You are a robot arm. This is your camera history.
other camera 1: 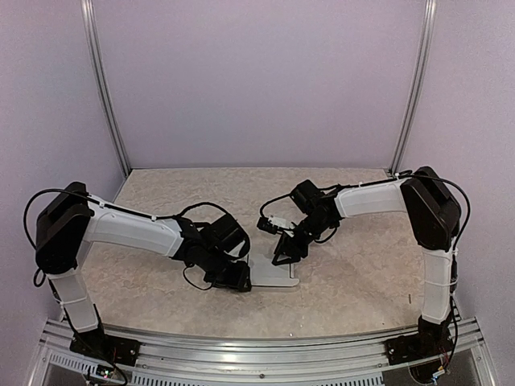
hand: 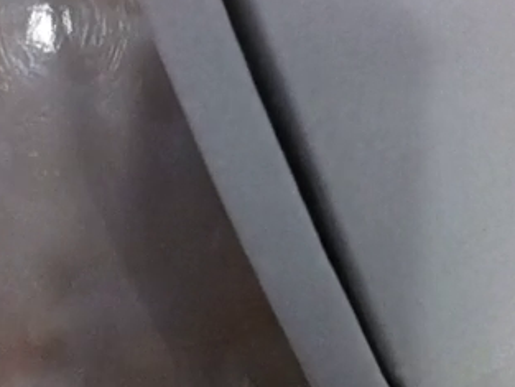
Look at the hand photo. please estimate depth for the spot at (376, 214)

6.5 cm

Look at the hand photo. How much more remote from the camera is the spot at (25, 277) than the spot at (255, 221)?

2.3 cm

